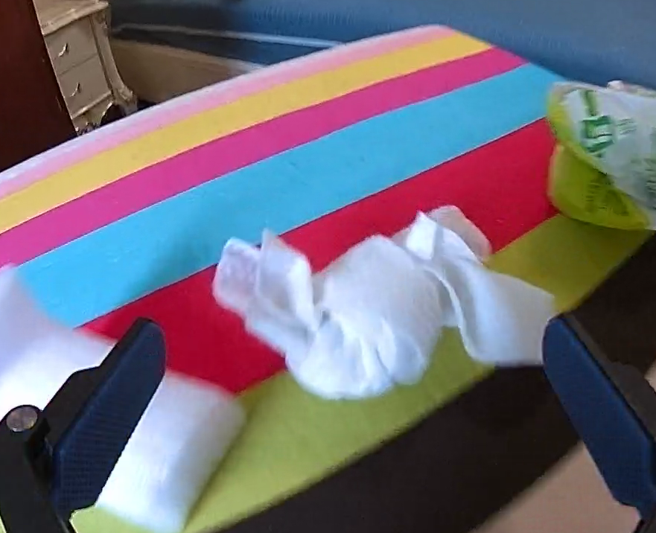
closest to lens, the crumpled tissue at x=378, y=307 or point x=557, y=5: the crumpled tissue at x=378, y=307
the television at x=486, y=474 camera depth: not in view
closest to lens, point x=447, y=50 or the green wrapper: the green wrapper
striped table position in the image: x=282, y=120
